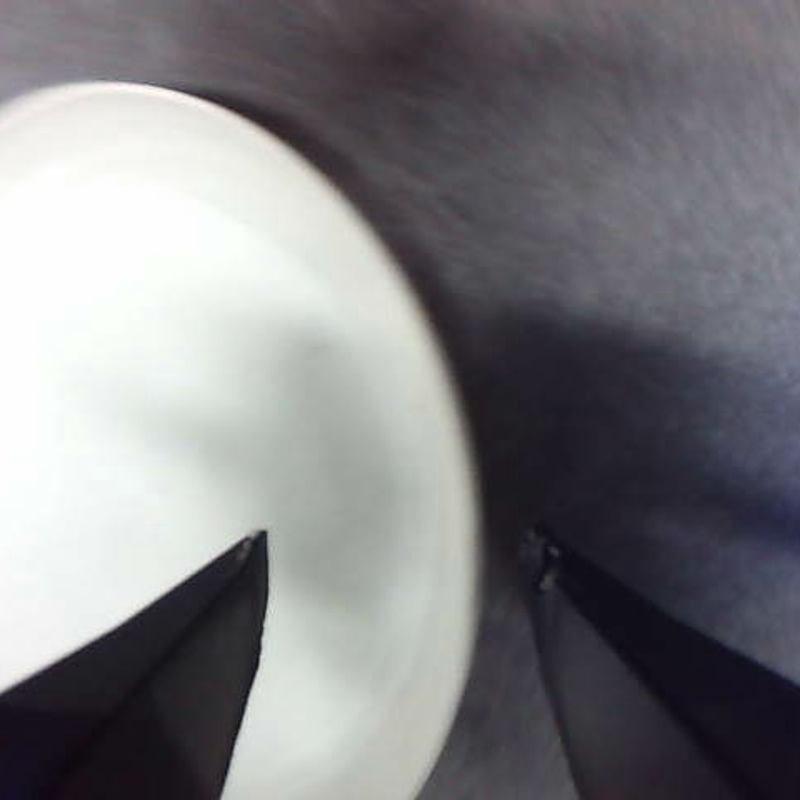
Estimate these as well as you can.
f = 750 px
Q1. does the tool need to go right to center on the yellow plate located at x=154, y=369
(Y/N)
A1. N.

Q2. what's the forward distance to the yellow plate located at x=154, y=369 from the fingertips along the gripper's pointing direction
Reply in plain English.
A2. The approach depth from the fingertips to the yellow plate located at x=154, y=369 is about 7.1 cm.

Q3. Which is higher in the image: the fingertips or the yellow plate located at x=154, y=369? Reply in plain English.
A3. In the image, the yellow plate located at x=154, y=369 appears higher than the fingertips.

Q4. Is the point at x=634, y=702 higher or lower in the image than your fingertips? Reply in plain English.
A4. The point at x=634, y=702 is lower in the image.

